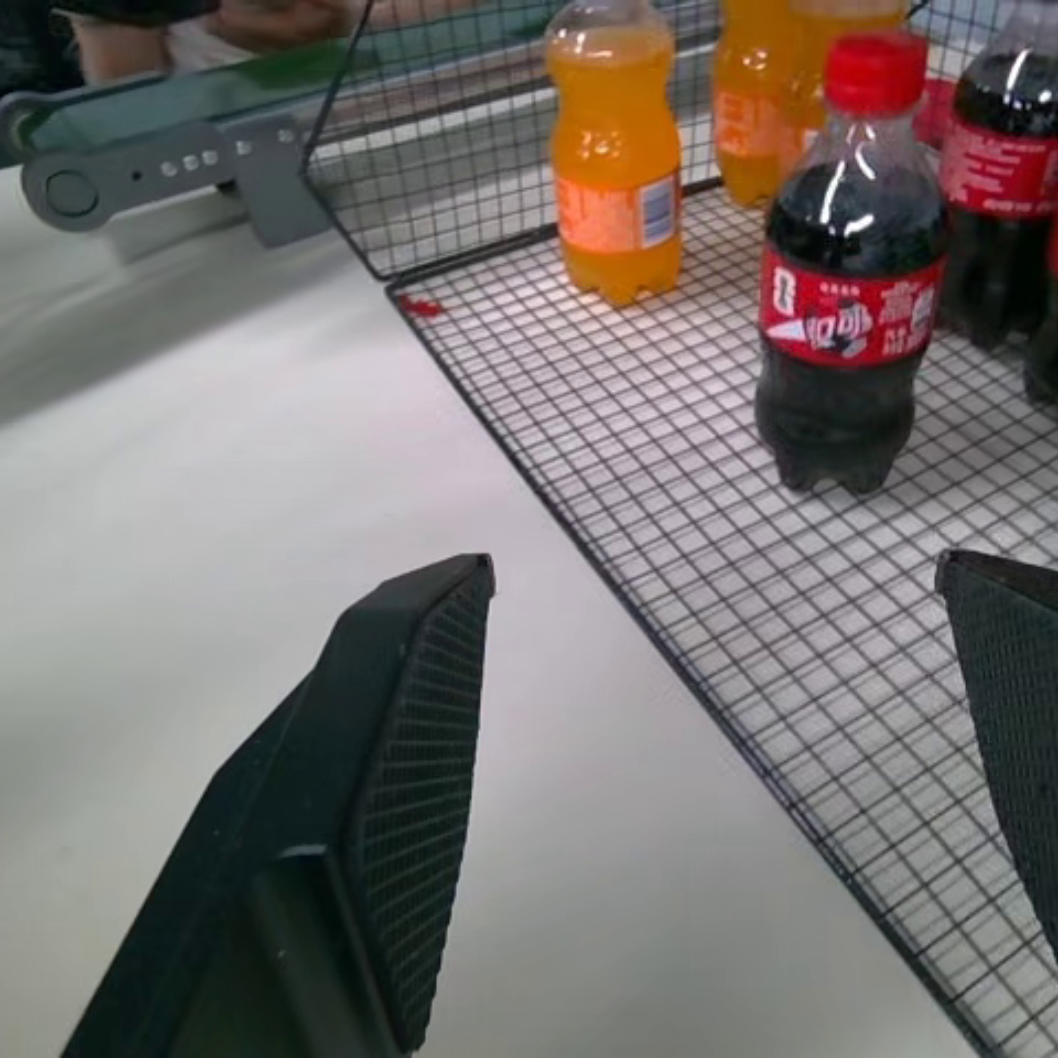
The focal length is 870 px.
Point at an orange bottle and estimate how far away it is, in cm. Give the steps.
Pixel: (616, 144)
Edge pixels: (551, 155), (679, 149)
Span in pixels = sqrt((679 - 551)**2 + (155 - 149)**2) = 128 px
True span ~ 6.0 cm
Depth = focal length * true span / span in pixels = 870 * 6.0 / 128 = 40.8 cm
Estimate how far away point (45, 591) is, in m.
0.323
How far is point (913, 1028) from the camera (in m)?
0.209
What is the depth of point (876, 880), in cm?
23.5
